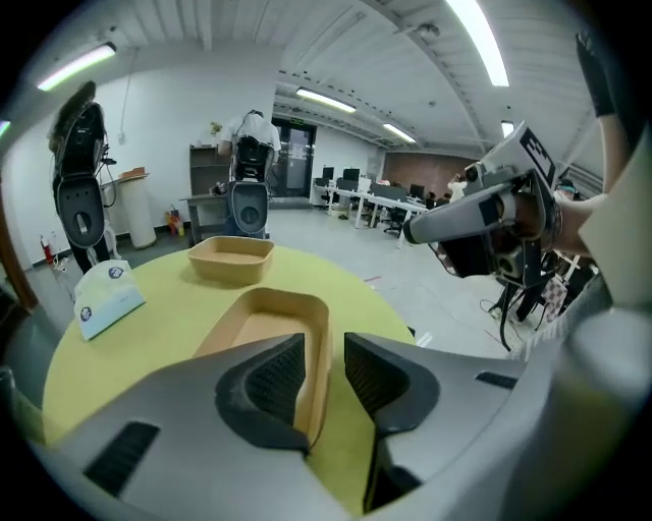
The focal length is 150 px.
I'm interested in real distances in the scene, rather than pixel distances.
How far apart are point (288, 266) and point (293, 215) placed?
11.941ft

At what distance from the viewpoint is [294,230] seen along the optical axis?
2723mm

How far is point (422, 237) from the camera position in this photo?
11.8cm

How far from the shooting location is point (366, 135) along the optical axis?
4.017 metres

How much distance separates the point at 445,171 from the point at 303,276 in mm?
5626

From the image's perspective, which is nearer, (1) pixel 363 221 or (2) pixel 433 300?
(2) pixel 433 300

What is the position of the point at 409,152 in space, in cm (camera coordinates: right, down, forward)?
(286.6, -381.2, 429.9)

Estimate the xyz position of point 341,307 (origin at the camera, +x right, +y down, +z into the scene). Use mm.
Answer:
(24, 71, 234)

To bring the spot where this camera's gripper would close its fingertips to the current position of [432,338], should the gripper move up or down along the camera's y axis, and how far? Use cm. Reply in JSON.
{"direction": "down", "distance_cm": 53.5}

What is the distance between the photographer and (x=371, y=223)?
3511 millimetres

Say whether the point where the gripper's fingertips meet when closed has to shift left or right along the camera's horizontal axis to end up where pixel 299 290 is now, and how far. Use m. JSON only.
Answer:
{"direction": "left", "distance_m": 0.053}

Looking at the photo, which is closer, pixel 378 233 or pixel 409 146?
pixel 378 233

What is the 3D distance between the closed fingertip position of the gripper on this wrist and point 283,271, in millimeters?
219

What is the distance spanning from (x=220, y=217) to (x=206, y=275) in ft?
6.298

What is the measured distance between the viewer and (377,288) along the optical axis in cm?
148.9

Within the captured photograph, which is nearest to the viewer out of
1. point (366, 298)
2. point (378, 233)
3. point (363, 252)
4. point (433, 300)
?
point (366, 298)

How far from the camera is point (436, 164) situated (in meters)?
3.732

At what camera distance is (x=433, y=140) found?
3.461m

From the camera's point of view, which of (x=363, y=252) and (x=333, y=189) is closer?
(x=363, y=252)

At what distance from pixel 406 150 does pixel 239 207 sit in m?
5.848

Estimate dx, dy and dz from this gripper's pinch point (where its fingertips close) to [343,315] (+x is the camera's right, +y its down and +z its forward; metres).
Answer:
(0.018, 0.026, 0.108)

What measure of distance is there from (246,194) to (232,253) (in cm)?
116.4

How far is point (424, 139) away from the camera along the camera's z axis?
11.930ft

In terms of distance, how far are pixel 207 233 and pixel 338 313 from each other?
210.2 cm

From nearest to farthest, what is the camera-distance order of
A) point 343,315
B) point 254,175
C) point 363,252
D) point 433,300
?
point 343,315 < point 254,175 < point 433,300 < point 363,252

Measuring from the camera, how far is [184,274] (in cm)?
23.7

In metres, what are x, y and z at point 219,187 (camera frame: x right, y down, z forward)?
(-1.097, -0.768, 1.318)
